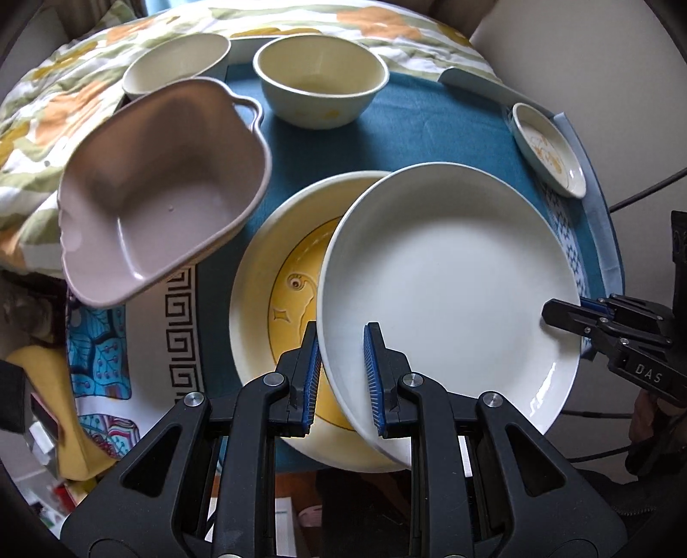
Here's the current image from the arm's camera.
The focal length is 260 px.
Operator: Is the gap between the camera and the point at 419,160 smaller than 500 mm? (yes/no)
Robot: yes
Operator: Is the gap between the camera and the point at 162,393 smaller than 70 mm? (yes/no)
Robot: no
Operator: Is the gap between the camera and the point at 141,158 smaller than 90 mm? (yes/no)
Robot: no
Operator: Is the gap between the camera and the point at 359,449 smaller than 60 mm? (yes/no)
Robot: no
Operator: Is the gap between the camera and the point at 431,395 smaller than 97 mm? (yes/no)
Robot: yes
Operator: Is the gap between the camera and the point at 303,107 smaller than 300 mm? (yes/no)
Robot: yes
